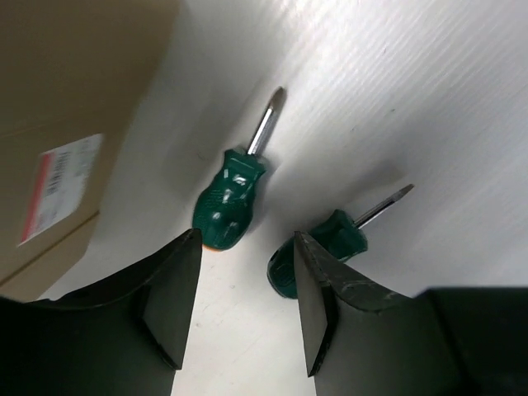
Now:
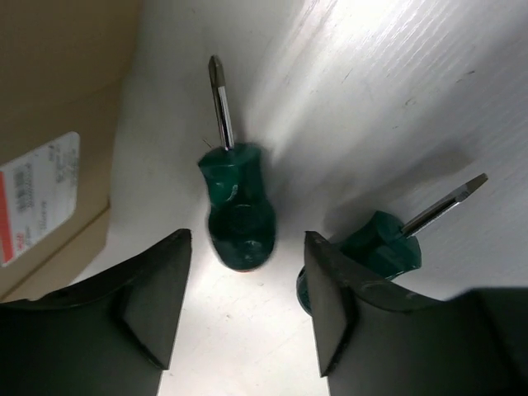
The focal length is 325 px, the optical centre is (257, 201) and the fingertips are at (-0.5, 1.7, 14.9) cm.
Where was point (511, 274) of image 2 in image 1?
[422, 258]
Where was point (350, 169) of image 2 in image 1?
[316, 176]
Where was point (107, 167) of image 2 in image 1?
[108, 174]
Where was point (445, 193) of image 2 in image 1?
[385, 197]
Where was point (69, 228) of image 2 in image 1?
[67, 226]
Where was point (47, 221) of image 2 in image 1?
[58, 211]
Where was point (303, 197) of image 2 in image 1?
[277, 199]
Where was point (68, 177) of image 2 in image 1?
[83, 174]
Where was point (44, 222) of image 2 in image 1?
[57, 210]
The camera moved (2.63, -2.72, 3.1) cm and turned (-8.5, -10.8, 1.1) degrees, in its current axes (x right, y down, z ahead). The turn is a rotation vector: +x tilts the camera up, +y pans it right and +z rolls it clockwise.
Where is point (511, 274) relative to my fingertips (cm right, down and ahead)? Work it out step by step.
Same point in image 1: (422, 258)
Lens distortion: small
Without the rotation = (422, 258) rotated by (8.5, 10.8, -1.1) degrees = (506, 209)
Parallax in y = 209 - 274 = -65 px
Pixels from centre = 209 - 201 = 8 px
Depth = (focal length × move down - pixels from centre × move ahead) / parallax = (325 × (-2.72) - 8 × 3.1) / (-65) = (-884 - 24.8) / (-65) = -908.8 / (-65) = 14.0 cm
Right of the camera ≈ 11.1 cm
Down from the camera ≈ 3.2 cm
Offset = (right, down, depth) - fingertips = (11.1, 3.2, 14.0) - (-0.5, 1.7, 14.9) = (11.6, 1.5, -0.9) cm
Between the fingers? no
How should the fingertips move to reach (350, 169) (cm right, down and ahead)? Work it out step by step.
Same point in image 1: (316, 176)
Lens distortion: small
Without the rotation = (316, 176) rotated by (8.5, 10.8, -1.1) degrees = (384, 122)
Parallax in y = 122 - 169 = -47 px
Pixels from centre = 122 - 201 = -79 px
Depth = (focal length × move down - pixels from centre × move ahead) / parallax = (325 × (-2.72) - (-79) × 3.1) / (-47) = (-884 - (-244.9)) / (-47) = -639.1 / (-47) = 13.6 cm
Right of the camera = (x - centre x) × depth / focal length = (350 - 257) × 13.6 / 325 = 3.9 cm
Down from the camera = (y - centre y) × depth / focal length = (169 - 201) × 13.6 / 325 = -1.3 cm
Offset = (right, down, depth) - fingertips = (3.9, -1.3, 13.6) - (-0.5, 1.7, 14.9) = (4.4, -3.0, -1.3) cm
Between the fingers? no
